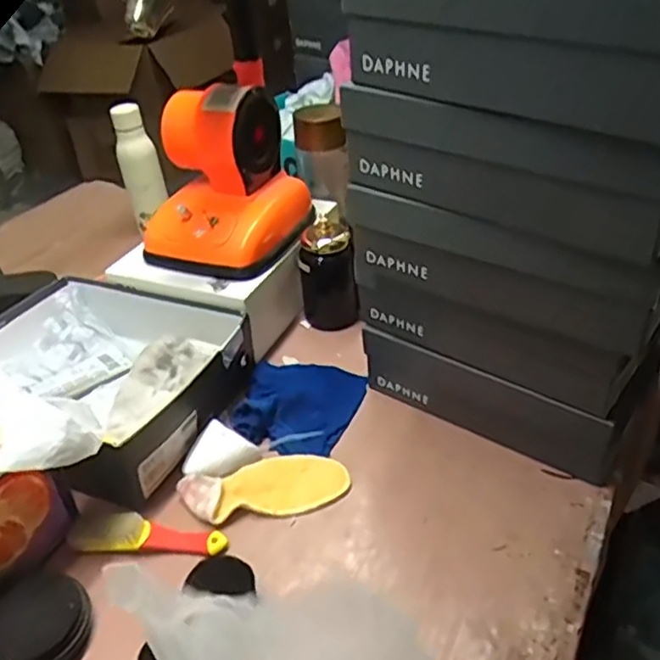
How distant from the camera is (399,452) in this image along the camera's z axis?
0.755 metres

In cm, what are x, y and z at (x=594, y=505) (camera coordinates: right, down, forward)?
(27.0, 17.9, 68.2)

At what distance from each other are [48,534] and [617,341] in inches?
22.31

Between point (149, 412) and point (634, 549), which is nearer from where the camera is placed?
point (149, 412)

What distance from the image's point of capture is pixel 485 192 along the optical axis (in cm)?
56.3

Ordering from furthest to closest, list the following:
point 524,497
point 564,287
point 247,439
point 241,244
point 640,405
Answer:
point 640,405 > point 241,244 > point 247,439 > point 524,497 > point 564,287

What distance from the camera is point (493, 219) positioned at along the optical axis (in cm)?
57.4

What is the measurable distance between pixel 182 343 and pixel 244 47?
39.8 cm

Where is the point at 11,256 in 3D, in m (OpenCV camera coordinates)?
(-0.592, -0.136, 1.240)

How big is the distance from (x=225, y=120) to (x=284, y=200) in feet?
0.514

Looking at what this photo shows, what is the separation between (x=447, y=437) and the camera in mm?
773

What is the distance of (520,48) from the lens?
19.00 inches

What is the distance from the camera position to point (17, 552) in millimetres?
624

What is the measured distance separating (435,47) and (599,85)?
0.149m

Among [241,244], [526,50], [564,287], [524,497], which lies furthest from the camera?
[241,244]

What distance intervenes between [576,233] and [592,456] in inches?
10.78

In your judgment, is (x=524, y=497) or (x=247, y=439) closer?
(x=524, y=497)

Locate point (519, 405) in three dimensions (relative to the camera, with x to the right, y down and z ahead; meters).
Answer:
(0.201, 0.081, 0.708)

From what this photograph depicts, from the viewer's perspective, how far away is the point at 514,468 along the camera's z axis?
0.728 m

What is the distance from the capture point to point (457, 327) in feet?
2.280

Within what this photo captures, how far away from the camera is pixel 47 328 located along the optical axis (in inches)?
34.89

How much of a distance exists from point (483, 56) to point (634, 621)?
30.96 inches

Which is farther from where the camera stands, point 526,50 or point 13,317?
point 13,317
